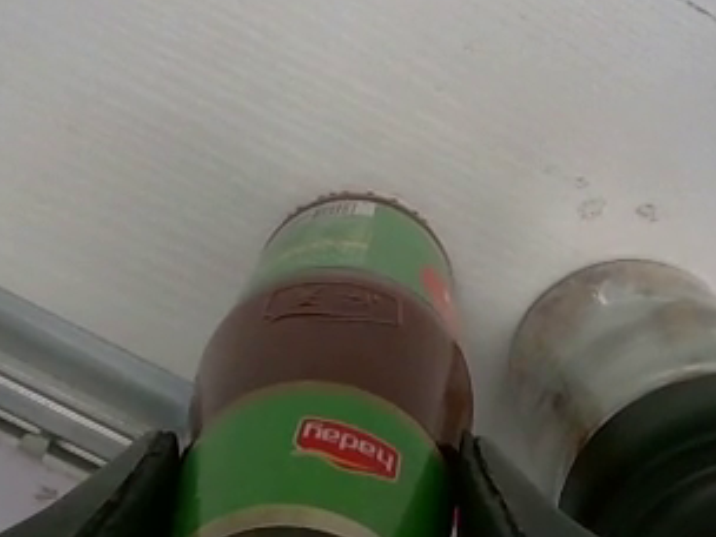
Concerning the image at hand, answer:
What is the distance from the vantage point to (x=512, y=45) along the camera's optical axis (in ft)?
0.791

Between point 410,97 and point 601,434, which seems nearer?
point 601,434

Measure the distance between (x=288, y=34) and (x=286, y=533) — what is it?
16.7cm

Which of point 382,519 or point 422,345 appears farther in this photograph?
point 422,345

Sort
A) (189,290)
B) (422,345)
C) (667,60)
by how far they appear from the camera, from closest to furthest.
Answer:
(422,345)
(667,60)
(189,290)

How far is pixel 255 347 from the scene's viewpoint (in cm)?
14.7

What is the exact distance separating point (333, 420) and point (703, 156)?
0.161m

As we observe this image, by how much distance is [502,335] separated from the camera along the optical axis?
0.857 feet

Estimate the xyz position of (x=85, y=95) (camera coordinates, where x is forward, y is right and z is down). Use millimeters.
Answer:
(250, -72, -46)

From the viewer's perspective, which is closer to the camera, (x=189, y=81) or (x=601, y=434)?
(x=601, y=434)

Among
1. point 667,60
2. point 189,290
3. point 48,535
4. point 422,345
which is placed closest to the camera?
point 48,535

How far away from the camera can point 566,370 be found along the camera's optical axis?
0.207 meters

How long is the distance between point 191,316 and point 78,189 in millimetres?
47

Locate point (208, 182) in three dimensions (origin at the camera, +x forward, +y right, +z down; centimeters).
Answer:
(25.4, -4.1, -2.3)

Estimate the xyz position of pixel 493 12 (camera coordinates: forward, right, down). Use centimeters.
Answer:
(23.9, 3.4, -6.4)

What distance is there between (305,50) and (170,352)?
0.305 ft

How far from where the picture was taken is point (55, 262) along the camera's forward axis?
26.2 cm

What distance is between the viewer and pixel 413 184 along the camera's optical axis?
0.825ft

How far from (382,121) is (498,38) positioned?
36mm

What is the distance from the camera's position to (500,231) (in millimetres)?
254

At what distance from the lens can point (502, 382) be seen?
0.869 ft

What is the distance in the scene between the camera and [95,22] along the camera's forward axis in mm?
245

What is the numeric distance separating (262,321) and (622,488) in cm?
6.9
